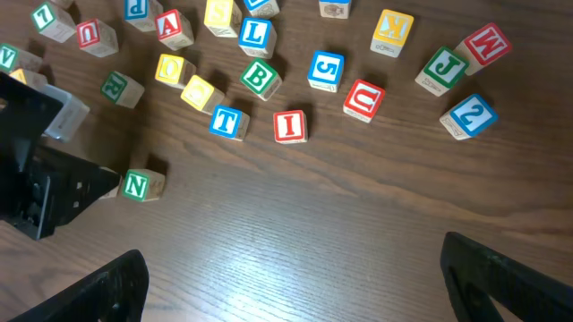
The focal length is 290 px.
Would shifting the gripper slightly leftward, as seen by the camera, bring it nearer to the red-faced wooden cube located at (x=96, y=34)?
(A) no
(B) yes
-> (B) yes
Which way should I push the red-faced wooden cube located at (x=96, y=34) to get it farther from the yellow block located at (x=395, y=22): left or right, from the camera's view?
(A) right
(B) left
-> (B) left
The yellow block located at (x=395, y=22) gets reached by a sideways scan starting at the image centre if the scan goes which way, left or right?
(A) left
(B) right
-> (B) right
